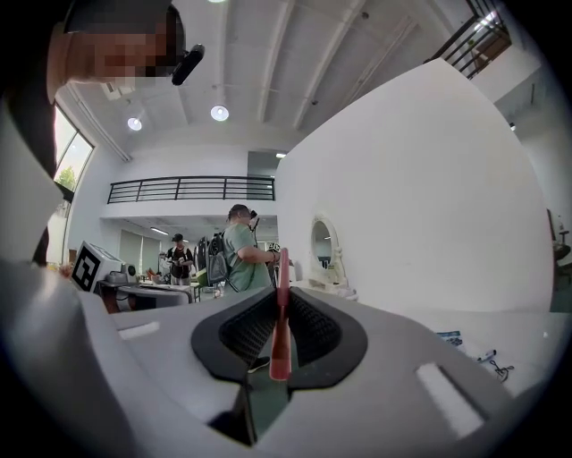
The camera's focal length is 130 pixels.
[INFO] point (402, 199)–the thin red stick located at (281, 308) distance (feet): 3
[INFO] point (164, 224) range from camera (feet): 13
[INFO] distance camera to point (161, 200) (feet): 10
